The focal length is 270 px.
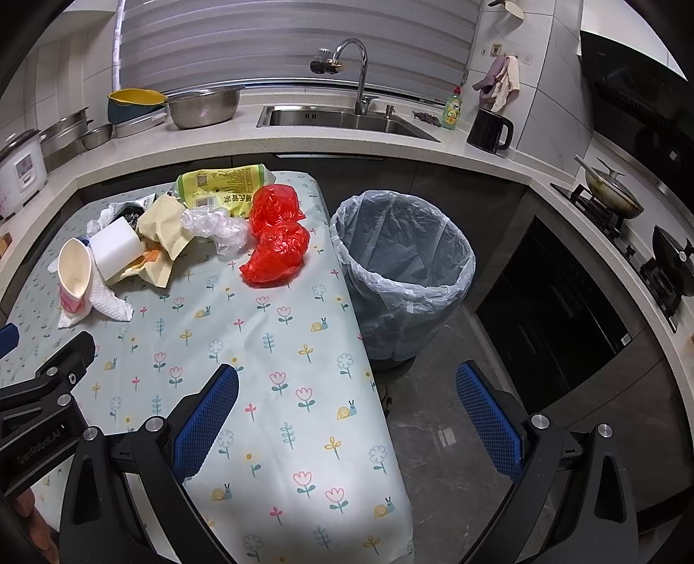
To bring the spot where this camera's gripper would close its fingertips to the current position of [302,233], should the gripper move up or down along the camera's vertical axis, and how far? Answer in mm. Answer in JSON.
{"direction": "up", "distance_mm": 108}

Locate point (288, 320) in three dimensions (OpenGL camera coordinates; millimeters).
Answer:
(-65, -31, -287)

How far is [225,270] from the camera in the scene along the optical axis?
323 mm

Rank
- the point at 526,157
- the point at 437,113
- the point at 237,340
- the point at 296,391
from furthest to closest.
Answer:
1. the point at 437,113
2. the point at 526,157
3. the point at 237,340
4. the point at 296,391

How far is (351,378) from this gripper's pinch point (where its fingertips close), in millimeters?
131

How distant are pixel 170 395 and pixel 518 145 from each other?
4.127 feet

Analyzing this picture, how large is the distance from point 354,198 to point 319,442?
15.83 inches

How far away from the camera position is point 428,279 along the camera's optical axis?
1.804ft

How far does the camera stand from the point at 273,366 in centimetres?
24.8

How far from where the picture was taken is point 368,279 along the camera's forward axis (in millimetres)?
344

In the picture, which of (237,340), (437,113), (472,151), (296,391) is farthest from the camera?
(437,113)

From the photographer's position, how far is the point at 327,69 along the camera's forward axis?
25.29 inches

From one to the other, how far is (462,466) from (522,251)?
87.9 centimetres

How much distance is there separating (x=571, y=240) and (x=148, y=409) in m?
1.108

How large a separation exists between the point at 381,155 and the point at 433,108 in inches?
30.88

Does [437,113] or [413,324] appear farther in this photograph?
[437,113]

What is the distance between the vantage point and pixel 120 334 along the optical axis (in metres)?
0.235

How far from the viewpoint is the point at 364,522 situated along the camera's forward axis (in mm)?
160

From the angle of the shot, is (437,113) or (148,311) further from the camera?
(437,113)

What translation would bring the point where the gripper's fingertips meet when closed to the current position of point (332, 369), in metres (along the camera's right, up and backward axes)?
(-0.017, -0.039, -0.126)

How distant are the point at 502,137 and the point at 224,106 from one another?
102.0 cm

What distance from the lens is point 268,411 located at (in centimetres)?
21.7

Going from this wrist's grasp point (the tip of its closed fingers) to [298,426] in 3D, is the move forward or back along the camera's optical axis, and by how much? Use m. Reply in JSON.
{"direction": "forward", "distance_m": 0.083}

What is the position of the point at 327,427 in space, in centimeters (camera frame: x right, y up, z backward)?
(-1.9, -11.8, -21.6)

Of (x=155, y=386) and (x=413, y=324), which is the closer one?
(x=155, y=386)

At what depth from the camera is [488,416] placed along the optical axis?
0.079m

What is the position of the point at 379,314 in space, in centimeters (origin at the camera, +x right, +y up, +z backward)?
(4.2, -3.1, -37.0)
